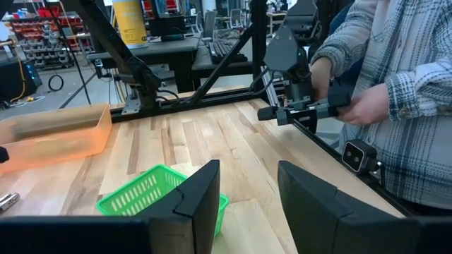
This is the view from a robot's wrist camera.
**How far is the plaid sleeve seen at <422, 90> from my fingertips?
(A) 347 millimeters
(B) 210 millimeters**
A

